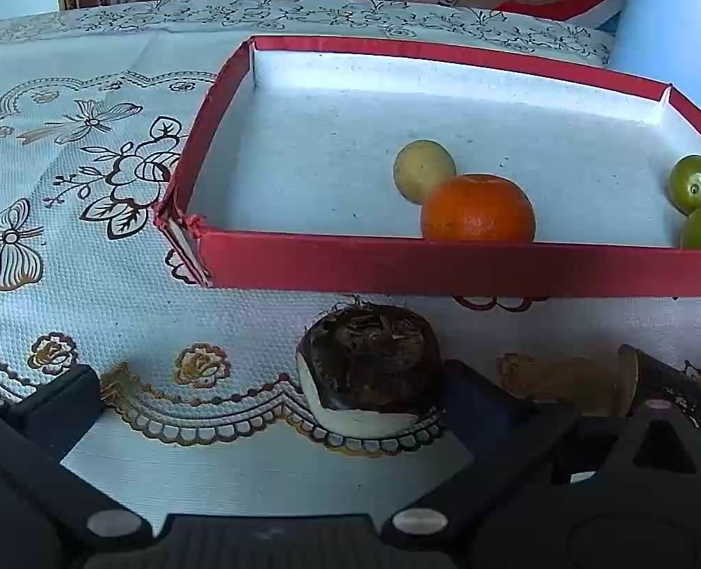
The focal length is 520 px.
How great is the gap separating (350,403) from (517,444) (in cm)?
5.5

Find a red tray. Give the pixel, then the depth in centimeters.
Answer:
(482, 263), 17.6 centimeters

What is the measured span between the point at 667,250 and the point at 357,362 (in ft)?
0.44

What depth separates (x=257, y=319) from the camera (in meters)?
0.18

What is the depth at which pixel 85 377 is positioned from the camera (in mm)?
123

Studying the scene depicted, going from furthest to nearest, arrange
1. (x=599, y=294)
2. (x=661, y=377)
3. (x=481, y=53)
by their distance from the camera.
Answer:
(x=481, y=53) > (x=599, y=294) > (x=661, y=377)

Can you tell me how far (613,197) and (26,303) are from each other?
0.931 ft

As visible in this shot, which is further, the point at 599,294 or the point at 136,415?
the point at 599,294

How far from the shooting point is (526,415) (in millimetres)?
100

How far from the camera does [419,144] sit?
0.734ft

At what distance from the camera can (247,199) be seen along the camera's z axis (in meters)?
0.22

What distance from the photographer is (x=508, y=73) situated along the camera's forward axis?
31.7 cm

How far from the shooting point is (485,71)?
0.32 m

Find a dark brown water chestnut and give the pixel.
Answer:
(368, 364)

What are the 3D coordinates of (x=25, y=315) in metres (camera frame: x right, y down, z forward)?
(-0.117, 0.013, 0.162)

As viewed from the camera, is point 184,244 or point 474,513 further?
point 184,244

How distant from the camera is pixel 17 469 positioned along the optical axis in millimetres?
64

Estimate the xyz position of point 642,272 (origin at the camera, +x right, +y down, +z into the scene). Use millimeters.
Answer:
(119, -3, 186)

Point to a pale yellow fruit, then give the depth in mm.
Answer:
(423, 169), 219 mm

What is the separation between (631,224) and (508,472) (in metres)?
0.21
